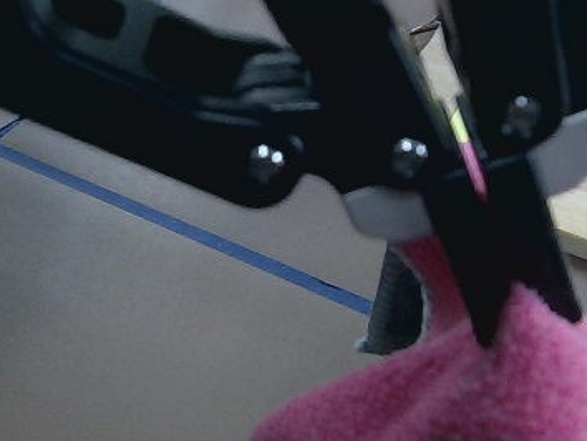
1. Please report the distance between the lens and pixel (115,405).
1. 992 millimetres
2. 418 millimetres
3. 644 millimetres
2.
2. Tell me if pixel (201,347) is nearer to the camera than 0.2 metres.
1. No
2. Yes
1.
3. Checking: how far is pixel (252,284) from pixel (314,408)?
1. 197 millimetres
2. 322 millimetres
2.
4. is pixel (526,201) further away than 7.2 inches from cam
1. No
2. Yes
1.
